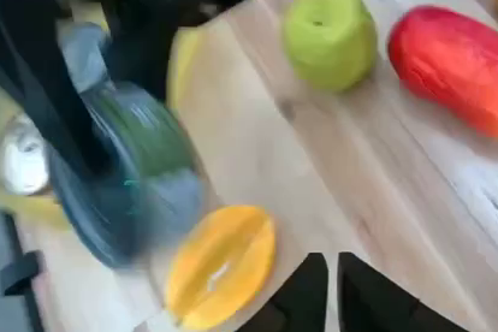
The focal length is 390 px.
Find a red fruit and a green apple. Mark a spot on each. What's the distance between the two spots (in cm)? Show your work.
Red fruit: pixel (460, 65), depth ≈ 24.7 cm
Green apple: pixel (330, 27), depth ≈ 27.0 cm
Gap across the image ≈ 8.8 cm
Depth gap = 27.0 − 24.7 = 2.3 cm
Straight-line distance = √(gap across the image² + depth gap²) = √(8.8² + 2.3²) = 9.1 cm
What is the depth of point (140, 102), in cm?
17.6
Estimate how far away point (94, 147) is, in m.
0.166
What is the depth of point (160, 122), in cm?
17.8
